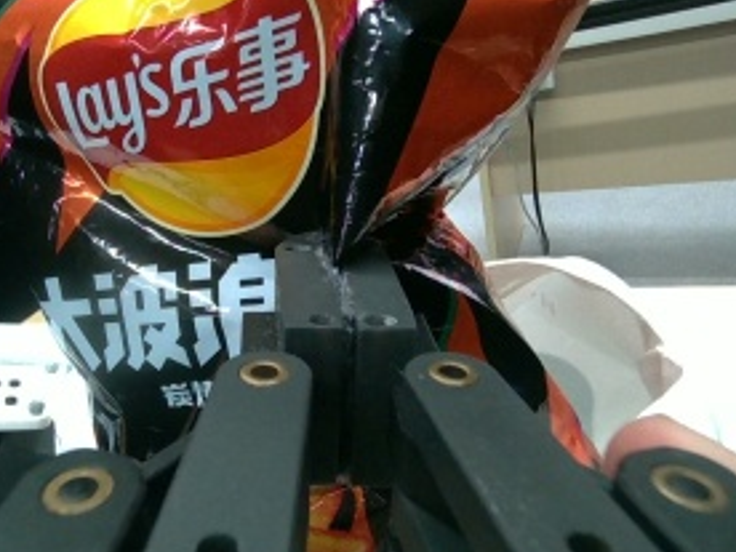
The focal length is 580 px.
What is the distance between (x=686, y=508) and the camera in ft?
0.192

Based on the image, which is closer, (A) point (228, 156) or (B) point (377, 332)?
(B) point (377, 332)

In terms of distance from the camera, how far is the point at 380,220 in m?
0.104

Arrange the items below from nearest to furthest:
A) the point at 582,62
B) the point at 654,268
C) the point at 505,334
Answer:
the point at 505,334 → the point at 582,62 → the point at 654,268

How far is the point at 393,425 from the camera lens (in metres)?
0.084

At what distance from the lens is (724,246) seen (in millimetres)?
1819

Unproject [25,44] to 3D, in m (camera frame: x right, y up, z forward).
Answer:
(-0.071, 0.048, 0.110)

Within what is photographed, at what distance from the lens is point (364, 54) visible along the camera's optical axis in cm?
9.0

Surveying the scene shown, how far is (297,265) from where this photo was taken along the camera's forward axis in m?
0.104

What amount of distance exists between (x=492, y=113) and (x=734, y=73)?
1496mm

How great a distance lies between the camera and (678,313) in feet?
1.455

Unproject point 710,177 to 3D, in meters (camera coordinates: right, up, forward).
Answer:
(0.784, 0.230, 1.446)

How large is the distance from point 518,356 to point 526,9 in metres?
0.071

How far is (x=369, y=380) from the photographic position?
3.35 inches

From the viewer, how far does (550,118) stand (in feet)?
4.762

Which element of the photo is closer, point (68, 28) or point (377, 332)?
point (377, 332)

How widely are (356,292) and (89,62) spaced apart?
2.71 inches

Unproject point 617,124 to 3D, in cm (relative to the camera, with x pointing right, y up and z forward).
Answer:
(57.3, 35.6, 142.5)

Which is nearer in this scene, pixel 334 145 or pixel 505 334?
pixel 334 145

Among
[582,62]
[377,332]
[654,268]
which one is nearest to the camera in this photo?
[377,332]

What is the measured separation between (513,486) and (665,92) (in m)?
1.523

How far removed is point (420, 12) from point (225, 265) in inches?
2.54
